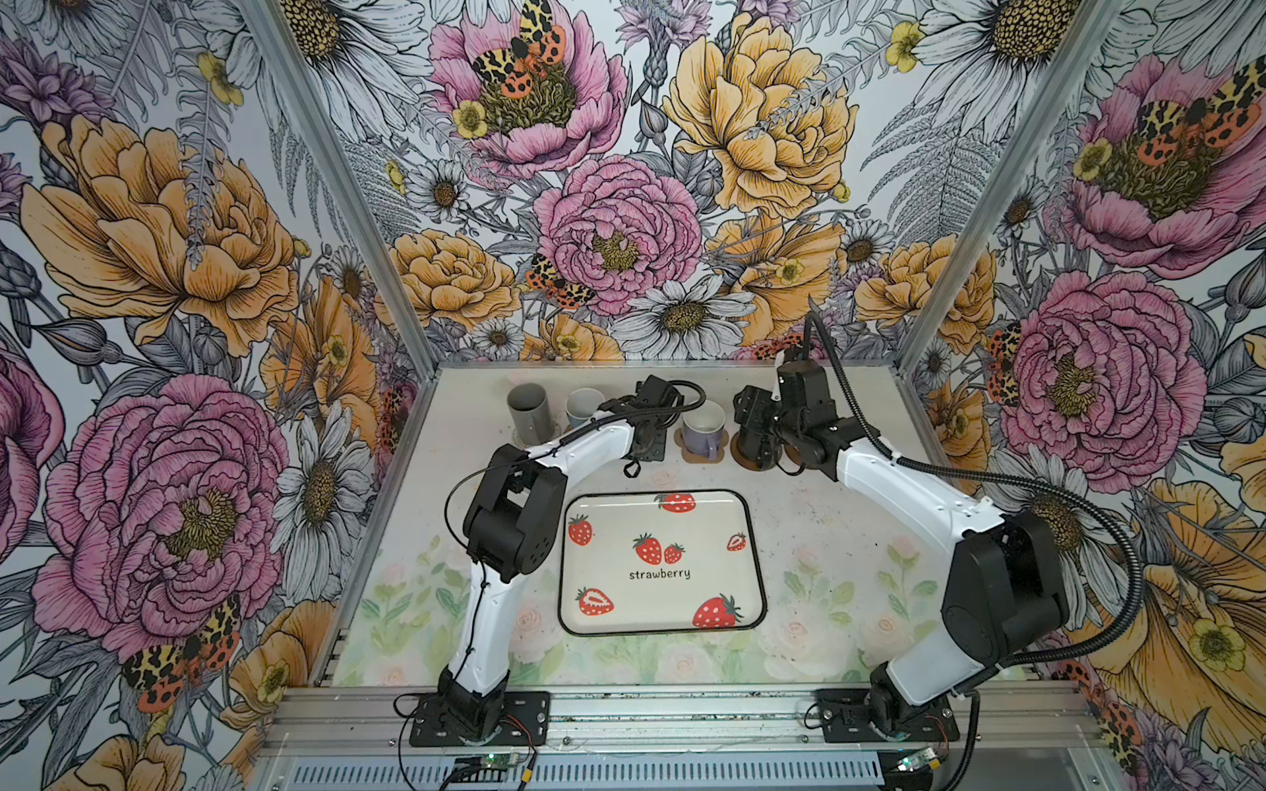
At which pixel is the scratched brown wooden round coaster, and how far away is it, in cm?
(735, 443), 107.5 cm
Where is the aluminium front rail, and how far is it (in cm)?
(1058, 717), 77.1 cm
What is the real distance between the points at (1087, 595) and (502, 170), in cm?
120.6
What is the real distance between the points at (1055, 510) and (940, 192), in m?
0.612
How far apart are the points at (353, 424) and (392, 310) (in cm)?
29.0
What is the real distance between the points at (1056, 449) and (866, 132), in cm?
63.0
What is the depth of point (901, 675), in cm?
63.8
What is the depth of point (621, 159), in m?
0.915
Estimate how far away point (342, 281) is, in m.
0.946
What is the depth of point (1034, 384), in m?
0.876
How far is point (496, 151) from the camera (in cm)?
90.2
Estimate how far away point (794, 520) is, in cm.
97.8
